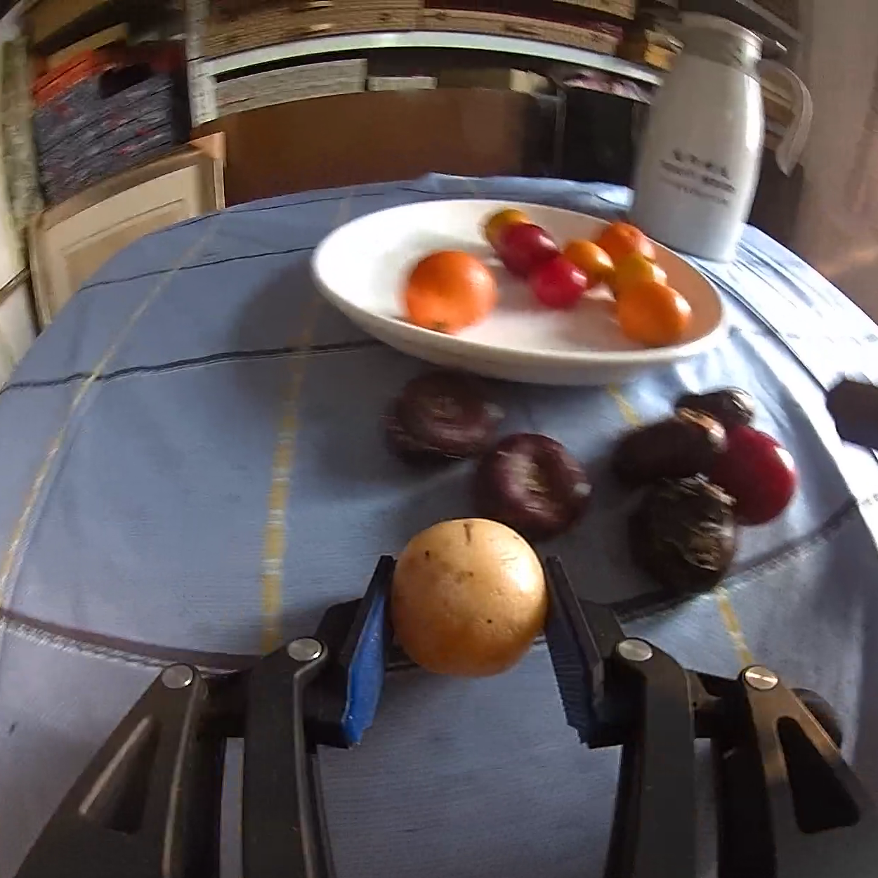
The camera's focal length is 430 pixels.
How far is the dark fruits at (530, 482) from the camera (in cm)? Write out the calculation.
Physical span ≈ 3.8 cm
Opposite edges: (483, 456), (583, 512)
Span in pixels = √((583 − 483)² + (512 − 456)²) = 115 px
Depth = focal length × physical span ÷ span in pixels = 430 × 3.8 ÷ 115 = 14.2 cm
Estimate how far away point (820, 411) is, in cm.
21.9
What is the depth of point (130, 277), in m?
0.30
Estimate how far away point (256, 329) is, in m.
0.23
